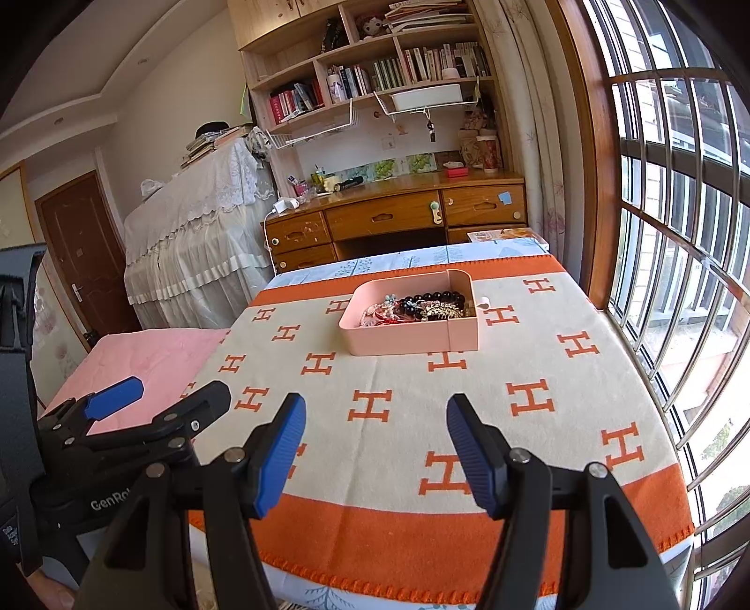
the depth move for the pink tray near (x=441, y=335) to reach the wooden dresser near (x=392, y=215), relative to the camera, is farther
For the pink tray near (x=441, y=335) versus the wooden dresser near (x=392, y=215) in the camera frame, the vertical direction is down.
